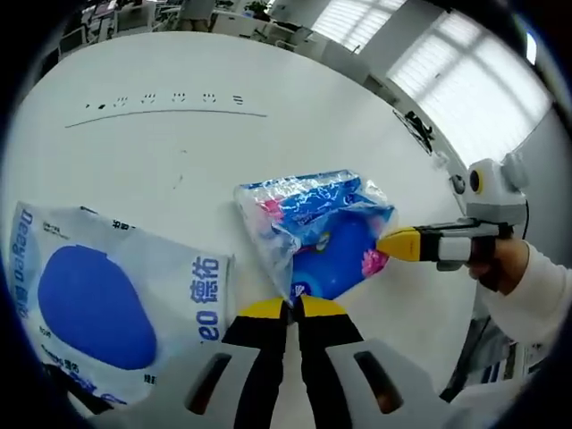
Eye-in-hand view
Question: Is the point at column 362, row 105 out past 27 centimetres from the camera?
A. No B. Yes
Answer: B.

Question: Is the distance from the camera to the point at column 298, row 193 greater than the distance to the point at column 292, row 243?
A. No B. Yes
Answer: B.

Question: How much more distant than the point at column 290, row 296 is the point at column 392, row 214?
A. 6.4 centimetres B. 13.6 centimetres
Answer: A.

Question: distance the point at column 290, row 296 and the point at column 298, row 193
A. 4.3 centimetres B. 7.9 centimetres C. 14.5 centimetres
Answer: B.

